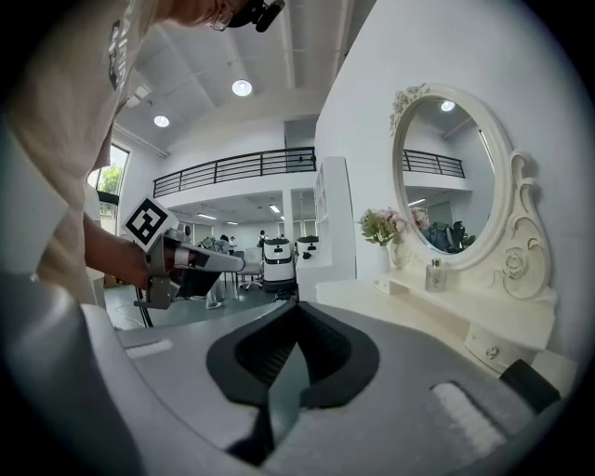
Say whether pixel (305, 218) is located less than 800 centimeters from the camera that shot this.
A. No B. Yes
B
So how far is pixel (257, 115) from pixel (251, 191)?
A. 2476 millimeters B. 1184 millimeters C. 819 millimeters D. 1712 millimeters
A
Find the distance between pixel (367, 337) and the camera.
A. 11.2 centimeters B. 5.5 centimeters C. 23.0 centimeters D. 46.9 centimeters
B
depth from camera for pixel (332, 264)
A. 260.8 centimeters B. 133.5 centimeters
B
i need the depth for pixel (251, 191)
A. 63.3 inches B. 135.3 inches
B
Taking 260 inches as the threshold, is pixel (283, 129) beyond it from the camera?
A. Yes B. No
B
